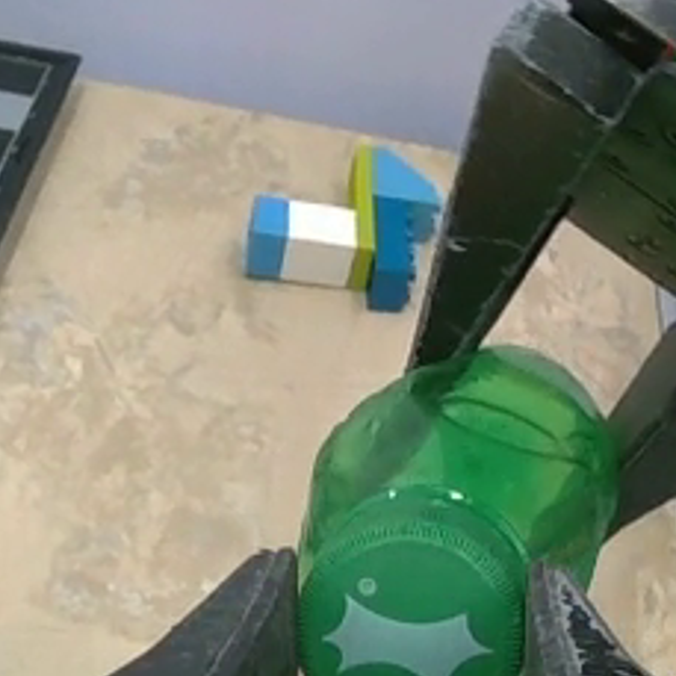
How broad is the blue-and-white block @ (x=299, y=243), in millimeters? Leave out the unit.

59

What is the true 3D distance from the blue-and-white block @ (x=299, y=243) to the green cap @ (x=411, y=606), in millimeters? Leave out the unit.

509

Please compare the blue-and-white block @ (x=299, y=243) and the green cap @ (x=411, y=606) and say which is nearer to the camera.

green cap

